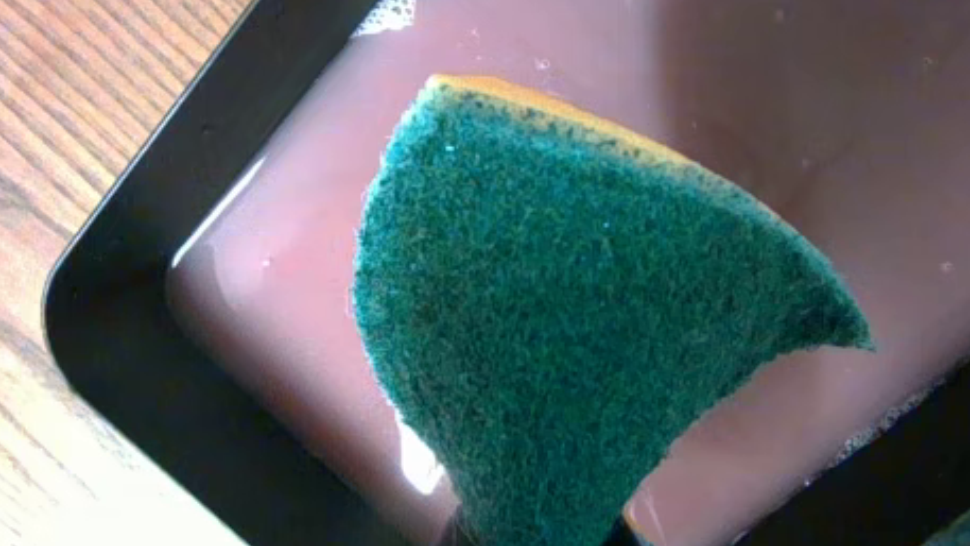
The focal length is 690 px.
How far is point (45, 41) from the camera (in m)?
0.195
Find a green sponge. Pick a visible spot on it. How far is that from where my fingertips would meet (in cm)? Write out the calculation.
Where the fingertips would meet: at (528, 523), depth ≈ 9.5 cm
Green sponge: at (584, 285), depth ≈ 6.4 cm
Ahead = object depth - fingertip depth = 6.4 - 9.5 = -3.1 cm
Right of the fingertips ≈ 0.6 cm
Down from the fingertips ≈ -3.3 cm
Straight-line distance = sqrt(ahead^2 + right^2 + down^2) = sqrt((-3.1)^2 + 0.6^2 + (-3.3)^2) = 4.6 cm
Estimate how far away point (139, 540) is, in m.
0.232
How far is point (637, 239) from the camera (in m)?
0.064
